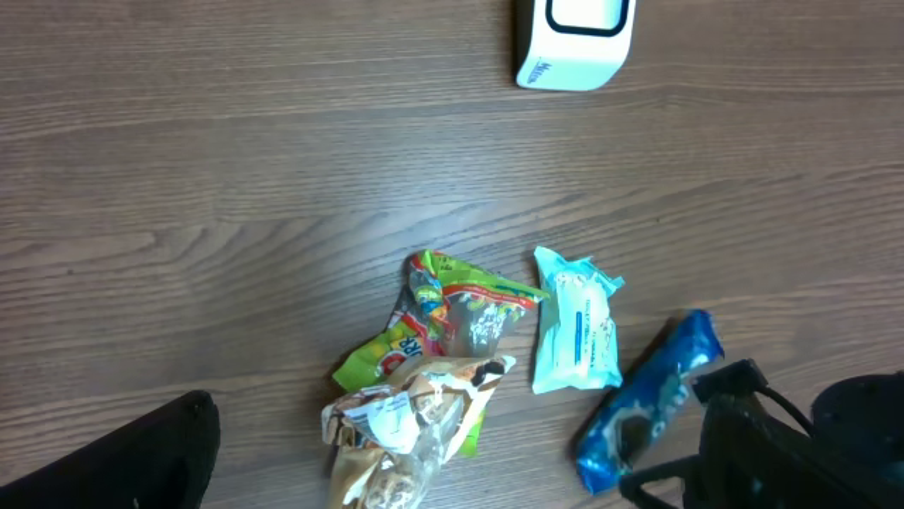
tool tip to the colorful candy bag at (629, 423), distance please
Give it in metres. 0.369
